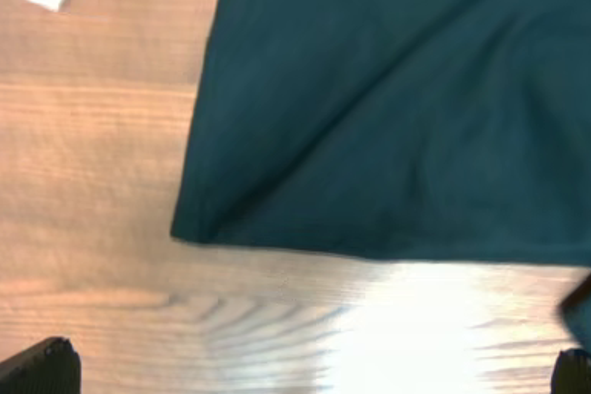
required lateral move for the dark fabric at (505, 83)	right
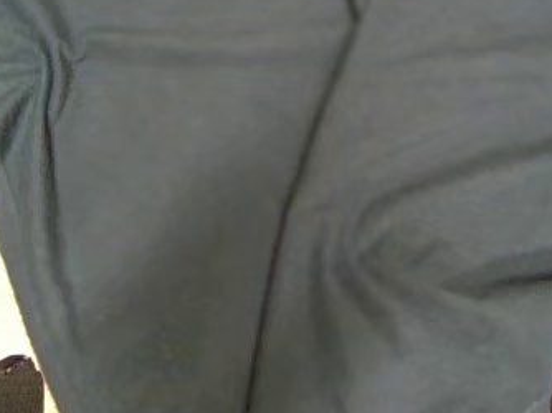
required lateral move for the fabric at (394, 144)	right
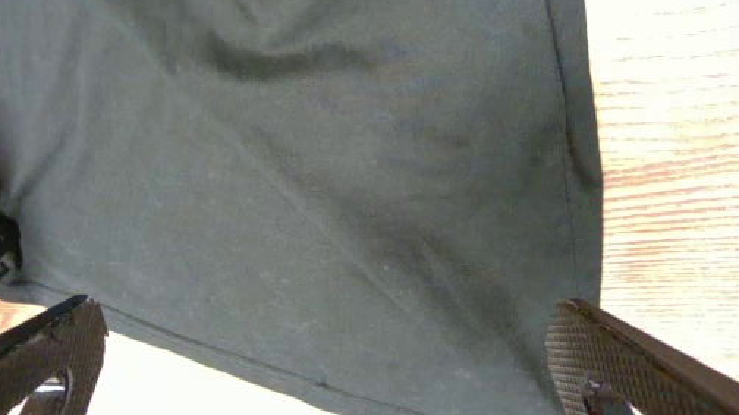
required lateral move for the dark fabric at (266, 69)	left
